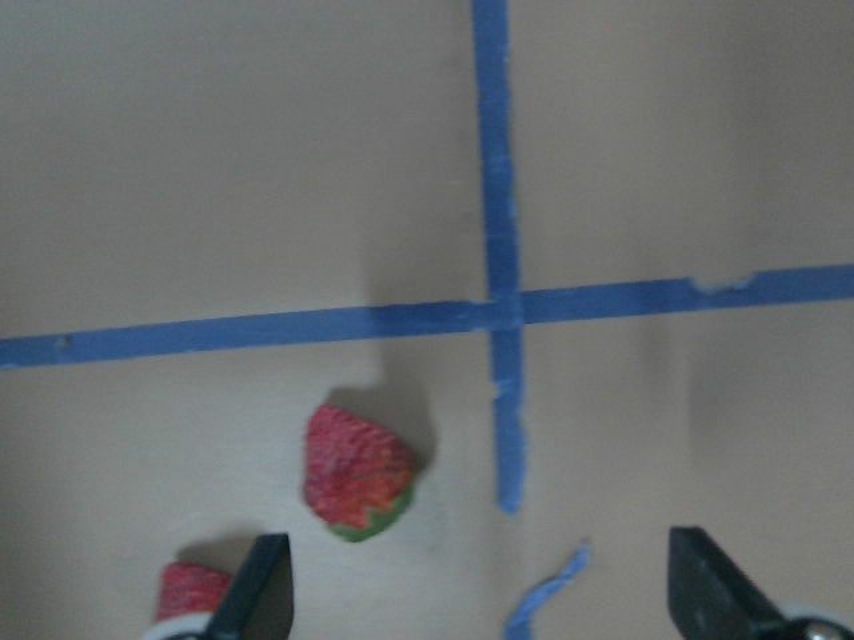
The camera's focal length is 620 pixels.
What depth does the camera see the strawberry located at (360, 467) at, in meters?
Approx. 0.180m
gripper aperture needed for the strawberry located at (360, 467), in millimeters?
Approx. 32mm
